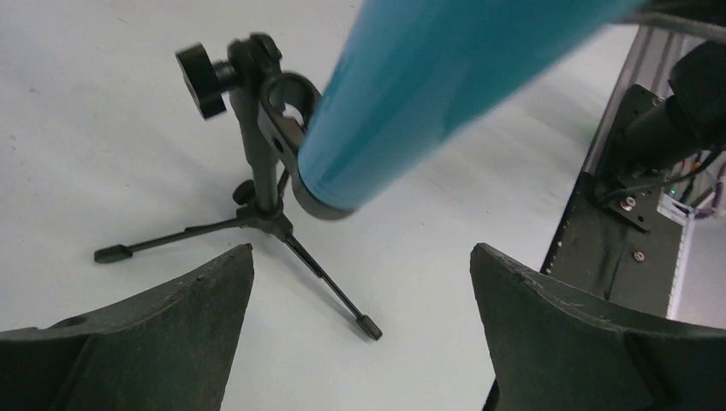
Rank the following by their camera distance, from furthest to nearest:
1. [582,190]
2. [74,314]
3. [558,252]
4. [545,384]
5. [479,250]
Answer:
[582,190] > [558,252] > [74,314] > [479,250] > [545,384]

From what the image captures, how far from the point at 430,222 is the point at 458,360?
0.118 meters

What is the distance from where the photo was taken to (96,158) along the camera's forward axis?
11.75 inches

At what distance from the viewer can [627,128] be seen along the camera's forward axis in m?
0.406

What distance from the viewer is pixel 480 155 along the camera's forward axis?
37.8cm

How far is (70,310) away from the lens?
253mm

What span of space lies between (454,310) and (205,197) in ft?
0.745

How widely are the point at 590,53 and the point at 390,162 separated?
522 mm

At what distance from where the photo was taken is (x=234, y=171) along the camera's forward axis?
31.7cm

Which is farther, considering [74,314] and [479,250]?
[74,314]

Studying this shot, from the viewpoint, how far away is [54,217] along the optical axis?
0.275 metres

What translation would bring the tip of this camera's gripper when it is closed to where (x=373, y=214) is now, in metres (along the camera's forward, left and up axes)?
(0.179, -0.009, 0.011)

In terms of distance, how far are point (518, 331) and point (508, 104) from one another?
0.364 m

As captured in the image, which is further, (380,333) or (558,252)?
(558,252)

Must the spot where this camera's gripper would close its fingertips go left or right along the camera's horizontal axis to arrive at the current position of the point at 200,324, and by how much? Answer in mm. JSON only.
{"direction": "left", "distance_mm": 44}

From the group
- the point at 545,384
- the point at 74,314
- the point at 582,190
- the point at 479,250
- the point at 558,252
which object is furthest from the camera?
the point at 582,190

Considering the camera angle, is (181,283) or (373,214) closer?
(181,283)

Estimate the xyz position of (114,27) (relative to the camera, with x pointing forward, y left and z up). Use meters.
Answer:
(0.351, 0.242, 0.171)

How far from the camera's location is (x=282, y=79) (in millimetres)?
130

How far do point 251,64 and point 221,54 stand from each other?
27.4 cm

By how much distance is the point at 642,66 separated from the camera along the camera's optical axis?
0.488 metres

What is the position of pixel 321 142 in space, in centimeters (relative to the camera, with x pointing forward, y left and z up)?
(9.9, 1.2, 1.7)

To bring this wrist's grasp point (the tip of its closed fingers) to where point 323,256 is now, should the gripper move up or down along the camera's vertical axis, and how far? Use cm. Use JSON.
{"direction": "down", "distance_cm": 2.3}

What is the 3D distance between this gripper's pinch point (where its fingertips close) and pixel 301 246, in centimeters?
13.8

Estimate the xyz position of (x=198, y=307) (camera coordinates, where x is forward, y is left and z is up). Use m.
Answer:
(0.099, 0.045, -0.028)

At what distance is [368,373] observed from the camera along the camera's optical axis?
0.276 metres

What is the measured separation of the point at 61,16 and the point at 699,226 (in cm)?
68.0
